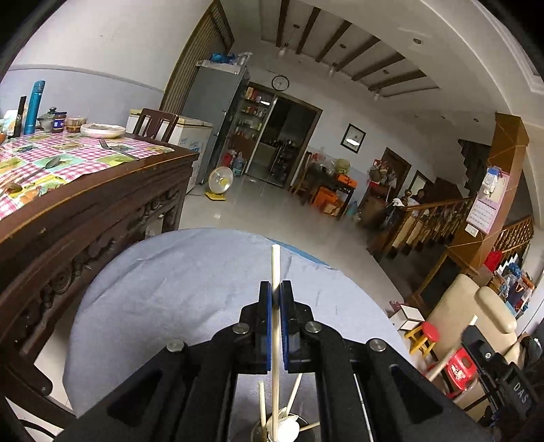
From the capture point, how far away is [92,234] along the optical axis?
0.29 metres

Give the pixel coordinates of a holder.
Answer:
(272,430)

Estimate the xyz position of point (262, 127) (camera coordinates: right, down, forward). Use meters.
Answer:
(-0.183, -2.341, 4.181)

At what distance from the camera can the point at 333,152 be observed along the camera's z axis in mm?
4334

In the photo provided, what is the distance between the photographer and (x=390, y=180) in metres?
4.62

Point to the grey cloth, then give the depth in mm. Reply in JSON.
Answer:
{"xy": [177, 286], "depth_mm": 426}

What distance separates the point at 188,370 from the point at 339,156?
4.95m

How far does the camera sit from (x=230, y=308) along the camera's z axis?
440mm

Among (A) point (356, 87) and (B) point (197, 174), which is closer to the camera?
(B) point (197, 174)

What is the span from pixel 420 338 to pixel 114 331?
2.11 meters

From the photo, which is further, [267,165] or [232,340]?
[267,165]

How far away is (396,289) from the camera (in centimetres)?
236.1

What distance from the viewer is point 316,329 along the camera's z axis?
78mm

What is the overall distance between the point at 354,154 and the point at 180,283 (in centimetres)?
487.0

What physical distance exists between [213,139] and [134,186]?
2416 mm

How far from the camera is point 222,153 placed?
3317 millimetres

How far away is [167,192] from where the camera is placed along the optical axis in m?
0.67

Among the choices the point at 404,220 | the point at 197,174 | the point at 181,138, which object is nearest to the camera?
the point at 181,138

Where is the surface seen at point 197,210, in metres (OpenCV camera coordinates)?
(-0.803, -0.249, 2.163)
